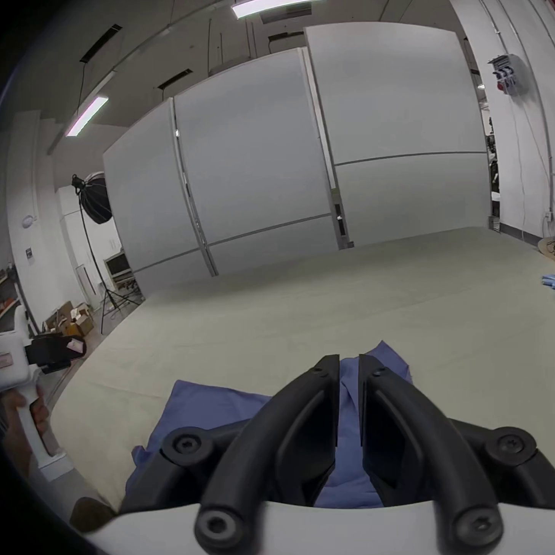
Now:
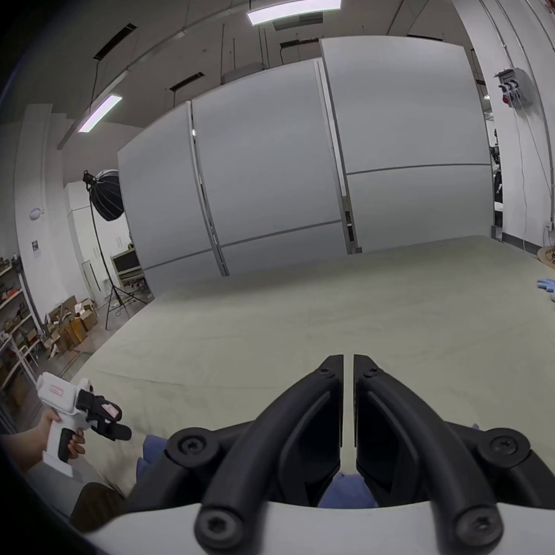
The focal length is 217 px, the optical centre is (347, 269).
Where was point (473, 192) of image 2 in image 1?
[469, 182]
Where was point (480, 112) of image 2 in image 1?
[474, 101]
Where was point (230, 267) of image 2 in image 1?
[218, 266]
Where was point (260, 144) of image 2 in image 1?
[244, 137]
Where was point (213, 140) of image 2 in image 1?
[198, 137]
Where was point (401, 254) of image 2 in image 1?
[394, 248]
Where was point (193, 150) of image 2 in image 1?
[176, 148]
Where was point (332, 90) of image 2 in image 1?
[318, 79]
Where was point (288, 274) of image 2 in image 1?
[274, 273]
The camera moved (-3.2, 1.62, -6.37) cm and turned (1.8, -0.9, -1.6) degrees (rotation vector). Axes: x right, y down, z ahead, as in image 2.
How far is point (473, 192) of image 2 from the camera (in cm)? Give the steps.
Same point in image 1: (469, 182)
Lens distortion: too large to triangulate
Estimated depth ≈ 143.4 cm
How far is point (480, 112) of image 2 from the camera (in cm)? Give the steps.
Same point in image 1: (474, 101)
Lens distortion: too large to triangulate
Estimated depth ≈ 120.0 cm
